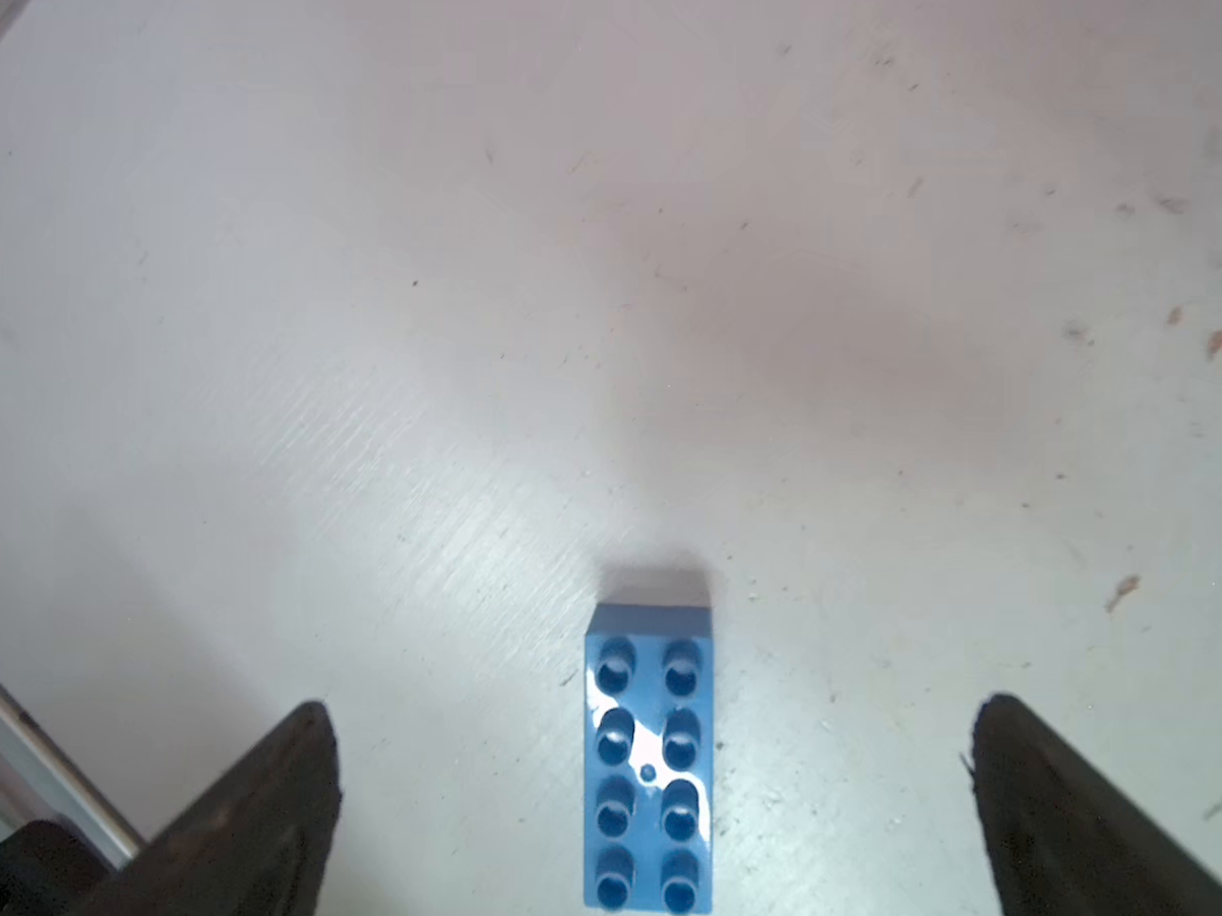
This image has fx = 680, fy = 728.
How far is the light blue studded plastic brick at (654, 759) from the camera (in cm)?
16.6
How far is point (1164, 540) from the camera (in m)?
0.175
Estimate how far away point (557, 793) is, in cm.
18.6
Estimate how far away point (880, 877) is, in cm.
18.1
